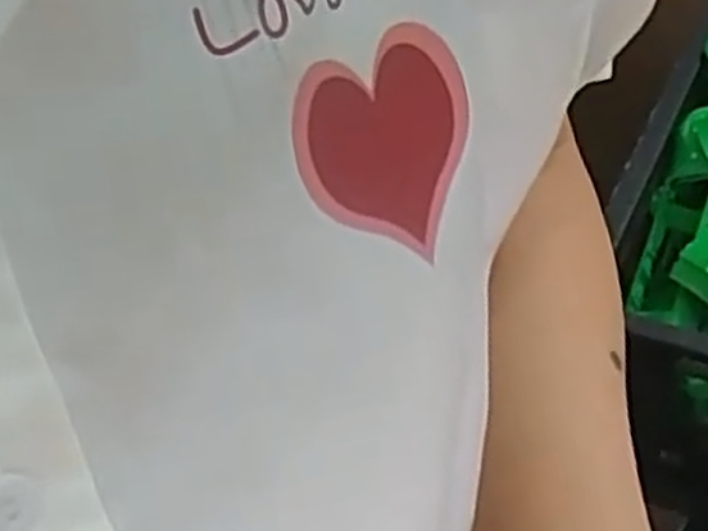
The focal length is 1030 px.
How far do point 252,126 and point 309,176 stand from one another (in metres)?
0.016

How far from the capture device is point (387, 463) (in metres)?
0.217

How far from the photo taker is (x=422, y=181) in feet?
0.715

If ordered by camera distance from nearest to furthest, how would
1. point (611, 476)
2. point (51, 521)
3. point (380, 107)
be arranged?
point (51, 521) → point (380, 107) → point (611, 476)

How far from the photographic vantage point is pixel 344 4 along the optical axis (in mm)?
202

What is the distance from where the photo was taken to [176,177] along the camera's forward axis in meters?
0.181

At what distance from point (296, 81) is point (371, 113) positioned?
0.073ft

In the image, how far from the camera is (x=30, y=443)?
0.571 feet

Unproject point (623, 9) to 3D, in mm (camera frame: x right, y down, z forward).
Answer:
(75, -71, 276)

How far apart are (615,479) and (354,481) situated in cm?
11.1

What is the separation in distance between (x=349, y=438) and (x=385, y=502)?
0.018 meters

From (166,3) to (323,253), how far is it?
2.20 inches

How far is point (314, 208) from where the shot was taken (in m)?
0.199

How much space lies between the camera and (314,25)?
0.195 metres

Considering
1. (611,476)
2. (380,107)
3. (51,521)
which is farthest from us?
(611,476)

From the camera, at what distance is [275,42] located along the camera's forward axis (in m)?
0.187

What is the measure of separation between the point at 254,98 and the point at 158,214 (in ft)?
0.089

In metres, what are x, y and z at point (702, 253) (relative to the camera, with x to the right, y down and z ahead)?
(0.175, -0.006, 0.500)

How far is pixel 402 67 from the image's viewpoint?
0.213m

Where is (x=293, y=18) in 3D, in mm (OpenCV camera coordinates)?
(-11, -46, 190)

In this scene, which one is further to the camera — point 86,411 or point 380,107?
point 380,107

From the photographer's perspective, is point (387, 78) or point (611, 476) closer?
point (387, 78)
